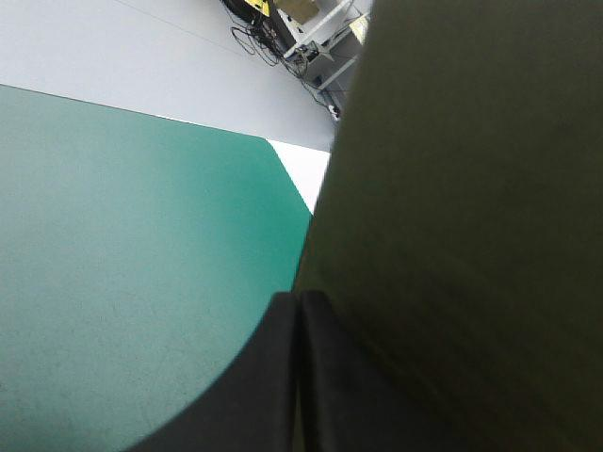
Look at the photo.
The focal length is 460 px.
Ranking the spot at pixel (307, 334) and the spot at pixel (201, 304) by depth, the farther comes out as the spot at pixel (201, 304).
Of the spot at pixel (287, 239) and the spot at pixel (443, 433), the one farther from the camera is the spot at pixel (287, 239).
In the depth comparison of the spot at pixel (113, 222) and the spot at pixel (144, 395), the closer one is the spot at pixel (144, 395).
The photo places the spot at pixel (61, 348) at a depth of 387 millimetres.
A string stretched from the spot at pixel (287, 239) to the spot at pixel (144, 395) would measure 401 millimetres.
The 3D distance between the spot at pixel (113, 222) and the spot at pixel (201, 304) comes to 135 millimetres.
